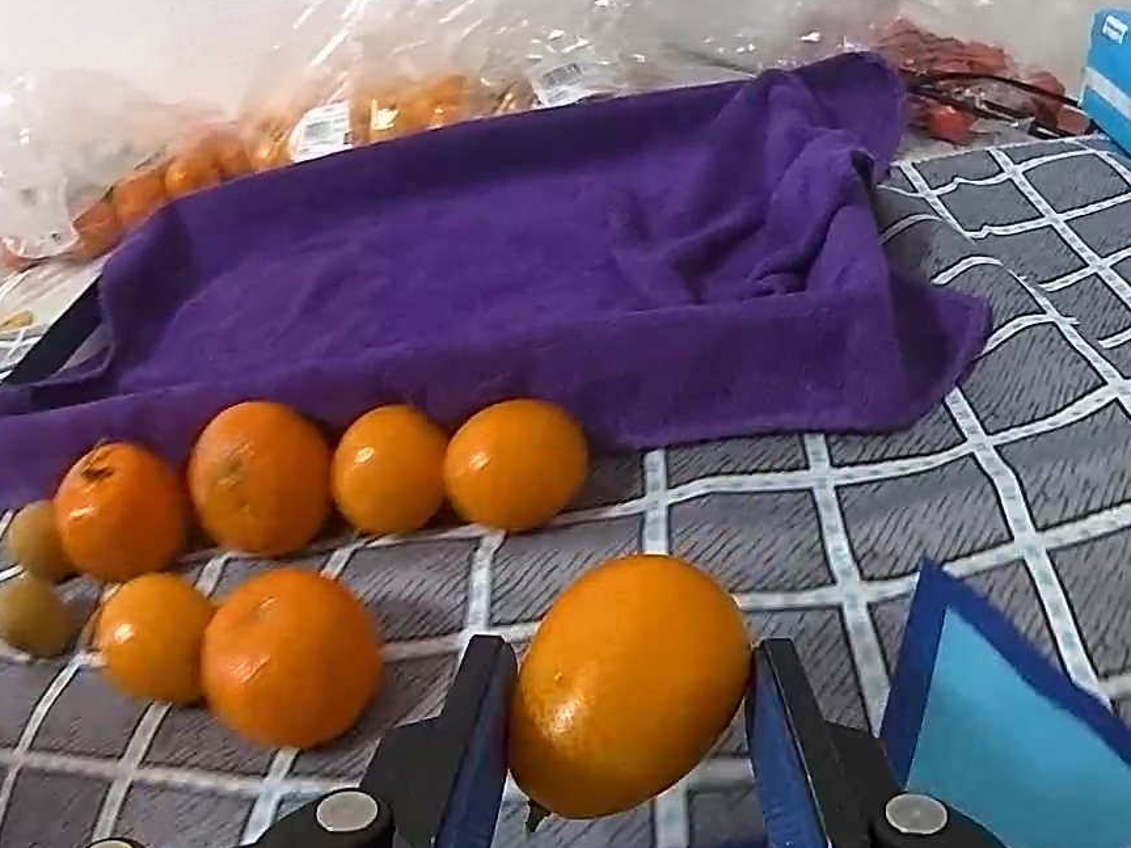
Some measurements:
Operator: To centre the small orange located at (291,654), which direction would be productive to pan, left or right?
Robot: Left.
Operator: Relative to the small orange located at (291,654), does the round orange fruit located at (633,673) belong to the background or the foreground of the shot?
Robot: The foreground.
Operator: If they were exactly equal in size, which would fill more of the frame: the small orange located at (291,654) or the round orange fruit located at (633,673)?
Robot: The round orange fruit.
